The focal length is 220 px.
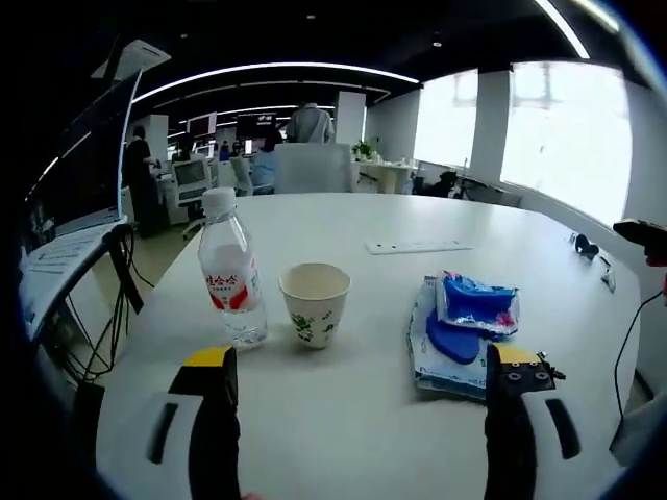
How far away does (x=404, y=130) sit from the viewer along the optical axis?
4.26m

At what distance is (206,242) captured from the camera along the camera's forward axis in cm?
16.5

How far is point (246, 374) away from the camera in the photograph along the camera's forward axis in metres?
0.19

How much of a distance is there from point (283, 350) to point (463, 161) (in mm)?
3584

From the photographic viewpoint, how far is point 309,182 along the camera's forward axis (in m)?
1.17

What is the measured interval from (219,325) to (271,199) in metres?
0.68

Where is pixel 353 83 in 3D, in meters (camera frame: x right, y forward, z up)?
(-0.011, 3.970, 4.012)

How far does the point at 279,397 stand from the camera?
0.18 meters

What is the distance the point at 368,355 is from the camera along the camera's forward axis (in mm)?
237

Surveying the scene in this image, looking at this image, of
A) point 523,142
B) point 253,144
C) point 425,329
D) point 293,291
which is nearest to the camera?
point 293,291

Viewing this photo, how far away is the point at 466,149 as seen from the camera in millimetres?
2785

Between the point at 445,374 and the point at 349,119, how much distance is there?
583.6 cm

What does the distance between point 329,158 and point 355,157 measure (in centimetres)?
236.2

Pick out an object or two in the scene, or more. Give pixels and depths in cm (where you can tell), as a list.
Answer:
- paper cup [315, 302]: 19.8 cm
- white table [344, 417]: 16.7 cm
- clear water bottle [231, 270]
- white power strip [417, 247]: 51.2 cm

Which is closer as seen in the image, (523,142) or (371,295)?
(371,295)

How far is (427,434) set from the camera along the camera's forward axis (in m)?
0.15

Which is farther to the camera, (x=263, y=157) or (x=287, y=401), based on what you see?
(x=263, y=157)

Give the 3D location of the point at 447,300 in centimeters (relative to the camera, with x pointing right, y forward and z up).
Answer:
(12.8, 27.9, -6.0)
